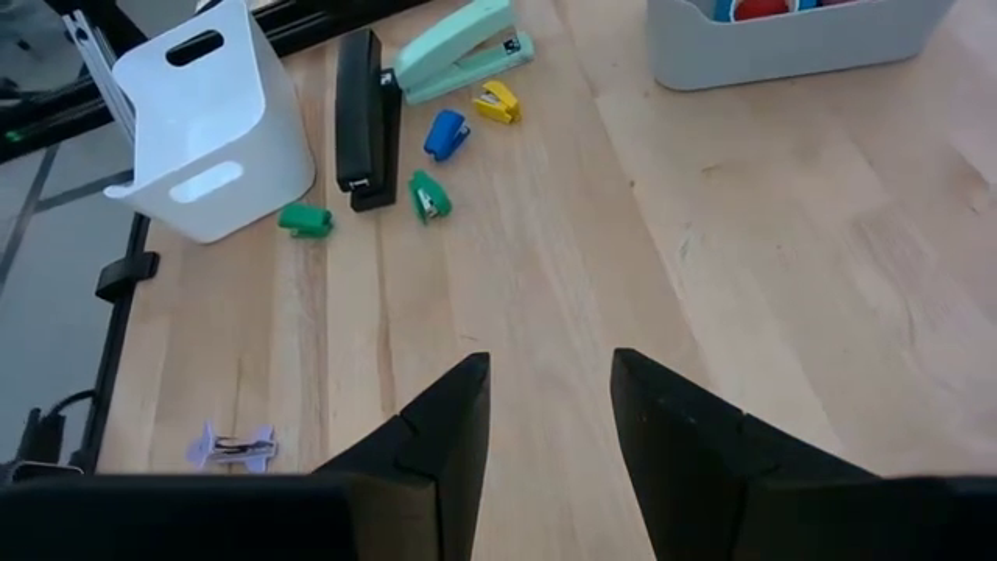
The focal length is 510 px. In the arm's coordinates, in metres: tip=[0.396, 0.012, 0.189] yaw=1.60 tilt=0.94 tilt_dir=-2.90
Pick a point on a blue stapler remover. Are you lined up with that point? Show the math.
Blue stapler remover: pixel (447, 131)
Going straight down, the gripper lands at: (621, 498)
Error right in the picture ≈ -0.098 m
Error up in the picture ≈ 0.267 m
Picture right, in the arm's axes = (cos(yaw), sin(yaw)) = (cos(1.60), sin(1.60)) = (-0.029, 1.000)
Picture up, in the arm's axes = (-sin(yaw), cos(yaw)) = (-1.000, -0.029)
Move = error right * picture right + error up * picture up = -0.098 * (-0.029, 1.000) + 0.267 * (-1.000, -0.029) = (-0.264, -0.106) m
Goal = tip + move = (0.396, 0.012) + (-0.264, -0.106) = (0.132, -0.094) m
Distance to move = sqrt((-0.264)^2 + (-0.106)^2) = 0.284 m
Lined up (within 0.02 m)? 0.284 >= 0.02, so no
